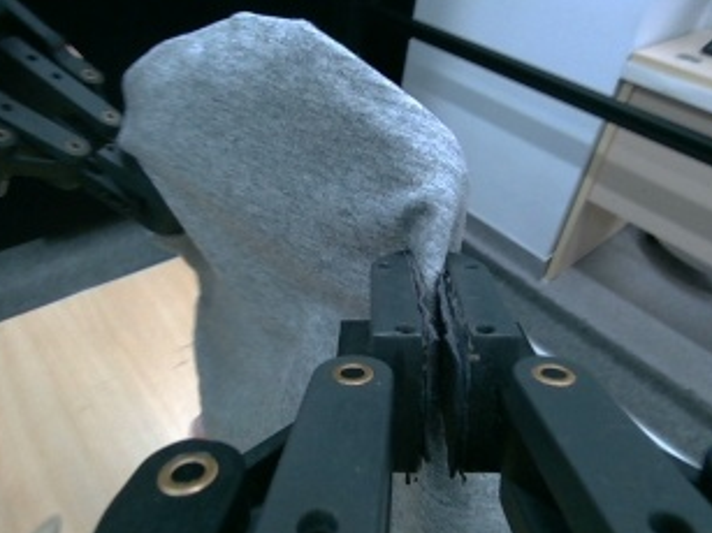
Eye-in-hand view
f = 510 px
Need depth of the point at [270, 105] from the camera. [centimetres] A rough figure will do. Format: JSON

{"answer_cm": 12}

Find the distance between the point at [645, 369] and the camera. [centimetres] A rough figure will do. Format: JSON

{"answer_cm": 137}

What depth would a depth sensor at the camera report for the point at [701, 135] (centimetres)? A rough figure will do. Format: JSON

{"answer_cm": 87}

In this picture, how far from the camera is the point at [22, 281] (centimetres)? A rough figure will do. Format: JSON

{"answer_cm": 145}

